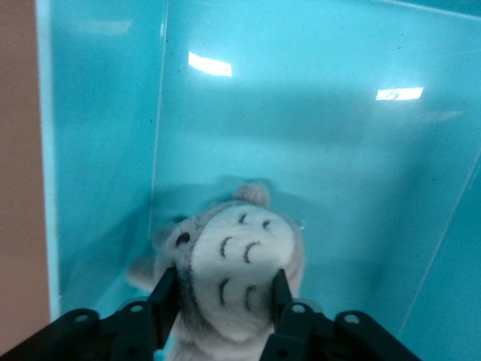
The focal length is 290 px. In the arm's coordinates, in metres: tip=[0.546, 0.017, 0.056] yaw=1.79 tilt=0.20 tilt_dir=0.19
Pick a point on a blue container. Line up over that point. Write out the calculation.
Blue container: at (341, 101)
Spot straight below the gripper: (224, 293)
Gap right in the picture ≈ 0.077 m
Gap up in the picture ≈ 0.102 m
Picture right, in the arm's axes = (cos(yaw), sin(yaw)) = (cos(1.79), sin(1.79)) = (-0.217, 0.976)
Picture up, in the arm's axes = (-sin(yaw), cos(yaw)) = (-0.976, -0.217)
Move = gap right × picture right + gap up × picture up = 0.077 × (-0.217, 0.976) + 0.102 × (-0.976, -0.217) = (-0.116, 0.053) m
Goal = tip + move = (0.546, 0.017) + (-0.116, 0.053) = (0.430, 0.070) m
Length of the move = √((-0.116)² + 0.053²) = 0.128 m
Lined up before the move (within 0.02 m)? 0.128 ≥ 0.02, so no
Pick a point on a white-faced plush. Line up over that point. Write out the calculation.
White-faced plush: at (228, 251)
Spot straight below the gripper: (224, 293)
Gap right in the picture ≈ 0.004 m
Gap up in the picture ≈ 0.030 m
Picture right, in the arm's axes = (cos(yaw), sin(yaw)) = (cos(1.79), sin(1.79)) = (-0.217, 0.976)
Picture up, in the arm's axes = (-sin(yaw), cos(yaw)) = (-0.976, -0.217)
Move = gap right × picture right + gap up × picture up = 0.004 × (-0.217, 0.976) + 0.030 × (-0.976, -0.217) = (-0.030, -0.003) m
Goal = tip + move = (0.546, 0.017) + (-0.030, -0.003) = (0.516, 0.014) m
Length of the move = √((-0.030)² + (-0.003)²) = 0.030 m
Lined up before the move (within 0.02 m)? 0.030 ≥ 0.02, so no
